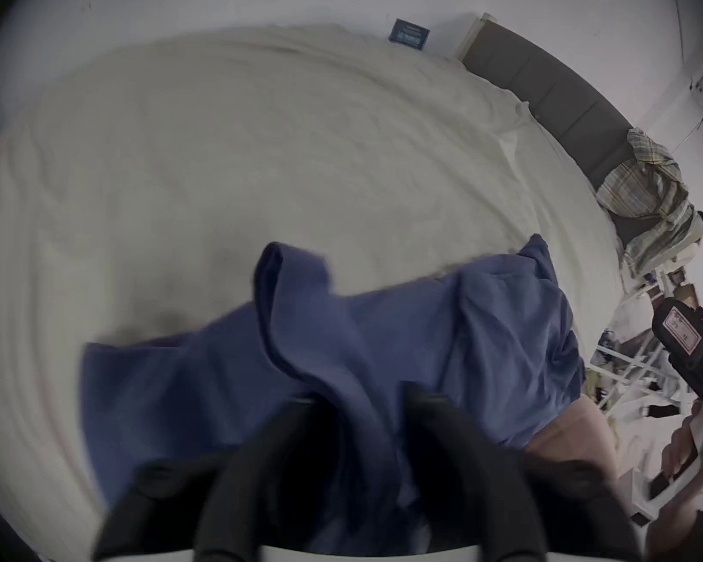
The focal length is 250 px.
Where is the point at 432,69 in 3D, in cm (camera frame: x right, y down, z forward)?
(22.9, -62.4, 51.8)

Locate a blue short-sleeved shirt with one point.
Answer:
[490,348]

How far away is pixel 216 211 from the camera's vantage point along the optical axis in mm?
171

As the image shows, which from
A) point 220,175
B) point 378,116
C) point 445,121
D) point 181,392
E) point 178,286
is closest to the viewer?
point 181,392

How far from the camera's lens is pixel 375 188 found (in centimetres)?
22.8

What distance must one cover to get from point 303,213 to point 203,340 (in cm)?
12.2

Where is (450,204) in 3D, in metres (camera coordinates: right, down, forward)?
(0.112, -0.086, 0.255)

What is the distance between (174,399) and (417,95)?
19.75 inches

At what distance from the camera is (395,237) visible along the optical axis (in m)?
0.213

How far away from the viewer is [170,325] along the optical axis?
132 millimetres

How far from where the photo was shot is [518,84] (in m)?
0.575

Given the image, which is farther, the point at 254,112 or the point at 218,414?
the point at 254,112

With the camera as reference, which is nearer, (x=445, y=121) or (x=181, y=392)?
(x=181, y=392)

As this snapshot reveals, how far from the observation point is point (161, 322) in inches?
5.11

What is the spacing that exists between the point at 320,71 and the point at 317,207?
11.94 inches

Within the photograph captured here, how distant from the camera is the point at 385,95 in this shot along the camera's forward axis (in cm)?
32.0

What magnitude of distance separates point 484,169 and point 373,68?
31.8cm

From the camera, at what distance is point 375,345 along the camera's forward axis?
6.11 inches
